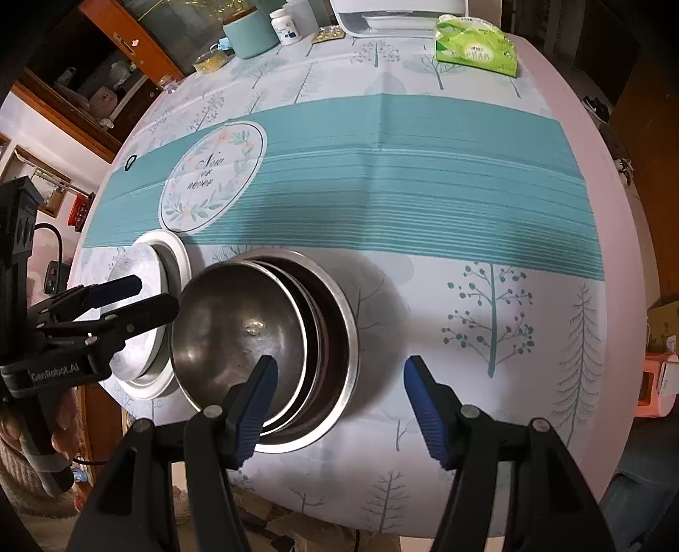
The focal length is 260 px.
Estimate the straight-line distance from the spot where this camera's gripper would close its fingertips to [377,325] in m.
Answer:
0.081

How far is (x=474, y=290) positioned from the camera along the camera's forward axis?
190 mm

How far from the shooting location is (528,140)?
0.202 m

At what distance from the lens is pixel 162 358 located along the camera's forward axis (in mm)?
226

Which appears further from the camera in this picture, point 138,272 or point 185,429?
point 138,272

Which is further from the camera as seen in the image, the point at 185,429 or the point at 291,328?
the point at 291,328

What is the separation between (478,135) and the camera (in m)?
0.218

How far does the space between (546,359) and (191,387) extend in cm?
27.8

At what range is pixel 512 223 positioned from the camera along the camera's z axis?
0.629ft

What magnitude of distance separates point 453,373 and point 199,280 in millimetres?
200

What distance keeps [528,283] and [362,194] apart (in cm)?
17.2

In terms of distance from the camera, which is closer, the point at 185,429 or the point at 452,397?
the point at 185,429

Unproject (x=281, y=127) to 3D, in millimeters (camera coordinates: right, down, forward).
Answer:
(-78, -219, 288)

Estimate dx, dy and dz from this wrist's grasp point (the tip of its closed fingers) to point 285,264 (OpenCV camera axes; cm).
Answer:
(-3.9, -5.6, 4.7)

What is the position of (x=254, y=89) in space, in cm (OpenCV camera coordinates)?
(-15.4, -36.3, 34.0)

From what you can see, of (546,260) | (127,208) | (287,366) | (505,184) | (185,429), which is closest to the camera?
(185,429)

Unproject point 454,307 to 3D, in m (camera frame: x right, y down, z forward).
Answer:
(0.090, 0.012, 0.191)

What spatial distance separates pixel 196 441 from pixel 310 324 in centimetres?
9.4

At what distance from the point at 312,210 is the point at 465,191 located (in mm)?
148

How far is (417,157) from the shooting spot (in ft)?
0.750

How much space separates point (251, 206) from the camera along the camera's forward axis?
10.42 inches

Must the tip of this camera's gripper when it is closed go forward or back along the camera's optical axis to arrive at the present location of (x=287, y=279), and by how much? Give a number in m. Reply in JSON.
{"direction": "forward", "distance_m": 0.024}

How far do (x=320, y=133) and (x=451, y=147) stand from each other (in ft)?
0.499

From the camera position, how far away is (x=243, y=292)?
161 millimetres

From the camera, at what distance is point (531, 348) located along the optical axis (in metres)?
0.166

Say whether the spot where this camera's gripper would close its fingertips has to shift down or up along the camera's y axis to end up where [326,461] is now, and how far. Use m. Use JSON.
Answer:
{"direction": "down", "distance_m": 0.107}

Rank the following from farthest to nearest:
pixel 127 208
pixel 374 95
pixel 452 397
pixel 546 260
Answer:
pixel 127 208
pixel 374 95
pixel 546 260
pixel 452 397
